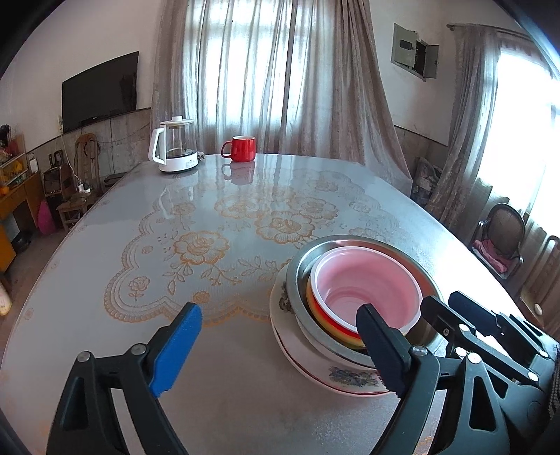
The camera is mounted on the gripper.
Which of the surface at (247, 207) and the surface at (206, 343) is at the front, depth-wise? surface at (206, 343)
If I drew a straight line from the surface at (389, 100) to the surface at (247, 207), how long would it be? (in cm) 230.8
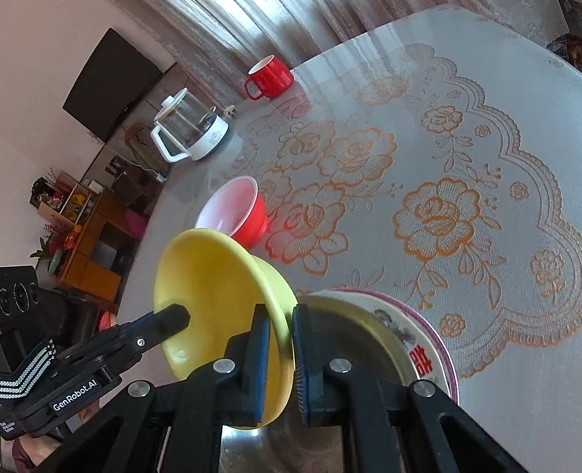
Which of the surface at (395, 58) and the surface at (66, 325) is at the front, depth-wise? surface at (395, 58)
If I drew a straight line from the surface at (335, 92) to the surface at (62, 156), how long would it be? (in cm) 304.8
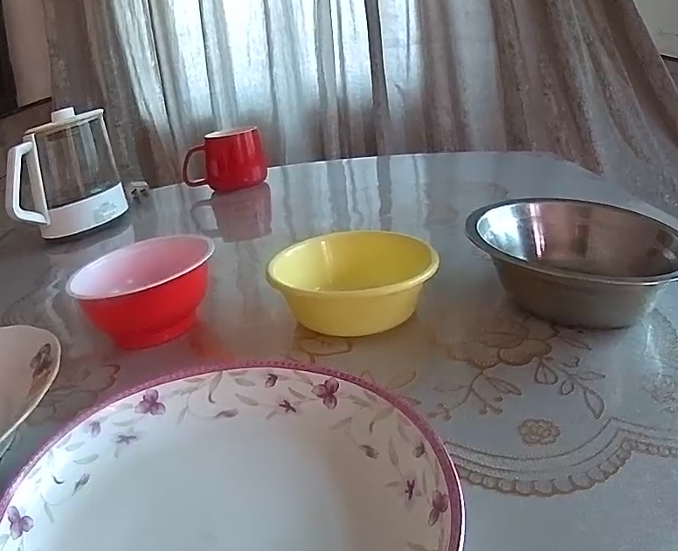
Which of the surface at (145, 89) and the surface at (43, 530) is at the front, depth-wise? surface at (43, 530)
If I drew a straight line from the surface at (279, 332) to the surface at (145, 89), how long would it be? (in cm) 168.7
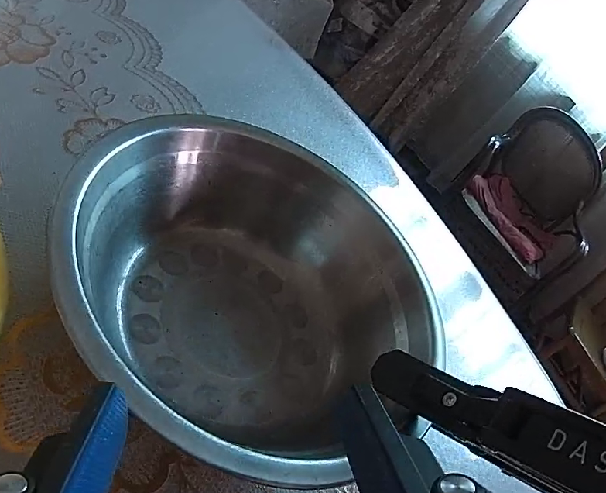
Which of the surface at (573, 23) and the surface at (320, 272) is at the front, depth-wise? surface at (320, 272)
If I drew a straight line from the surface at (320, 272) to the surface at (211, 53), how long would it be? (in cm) 25.8
